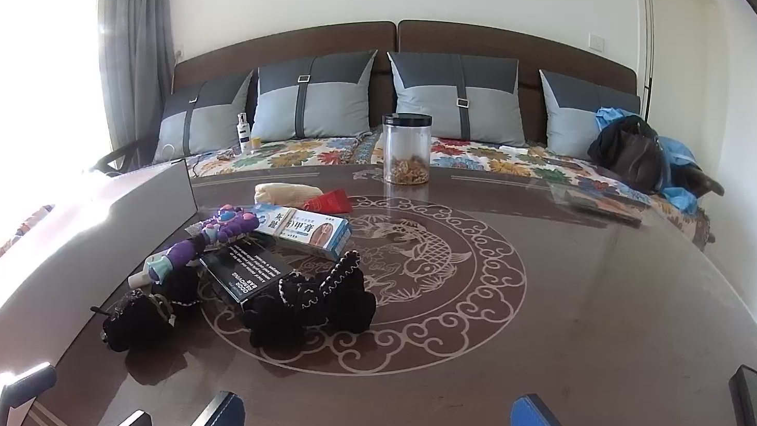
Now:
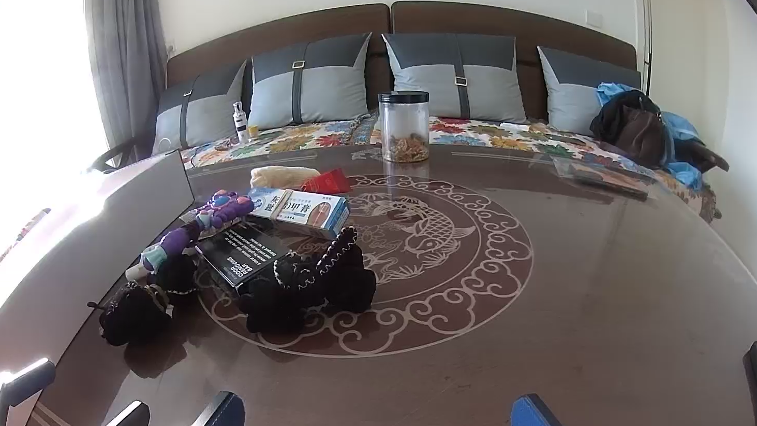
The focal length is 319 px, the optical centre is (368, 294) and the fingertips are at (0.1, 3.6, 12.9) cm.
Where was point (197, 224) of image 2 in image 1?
[203, 237]
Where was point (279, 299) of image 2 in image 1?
[282, 316]
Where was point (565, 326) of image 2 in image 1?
[554, 350]
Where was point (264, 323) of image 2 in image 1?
[266, 338]
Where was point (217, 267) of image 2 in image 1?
[222, 282]
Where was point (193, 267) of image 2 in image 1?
[197, 278]
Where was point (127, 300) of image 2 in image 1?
[132, 308]
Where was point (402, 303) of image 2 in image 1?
[399, 326]
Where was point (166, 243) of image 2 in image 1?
[172, 254]
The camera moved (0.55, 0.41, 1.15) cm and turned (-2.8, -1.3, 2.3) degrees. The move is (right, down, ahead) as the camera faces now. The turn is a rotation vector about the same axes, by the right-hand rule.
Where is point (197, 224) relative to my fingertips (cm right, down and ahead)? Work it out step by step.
Same point in image 1: (203, 237)
Lens distortion: too large to triangulate
Depth ≈ 27.5 cm
Right of the camera ≈ -16.8 cm
Down from the camera ≈ -6.9 cm
From the fingertips = (right, down, depth) − fingertips = (-16.8, -6.9, 27.5) − (0.1, 3.6, 12.9) = (-16.9, -10.5, 14.6) cm
Would the fingertips close on that exact spot? no
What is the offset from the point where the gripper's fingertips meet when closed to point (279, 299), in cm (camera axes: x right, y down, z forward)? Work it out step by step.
Same point in image 1: (282, 316)
Lens distortion: too large to triangulate
Depth ≈ 22.1 cm
Right of the camera ≈ -6.4 cm
Down from the camera ≈ 0.3 cm
From the fingertips = (right, down, depth) − fingertips = (-6.4, 0.3, 22.1) − (0.1, 3.6, 12.9) = (-6.5, -3.3, 9.2) cm
Would the fingertips close on that exact spot? no
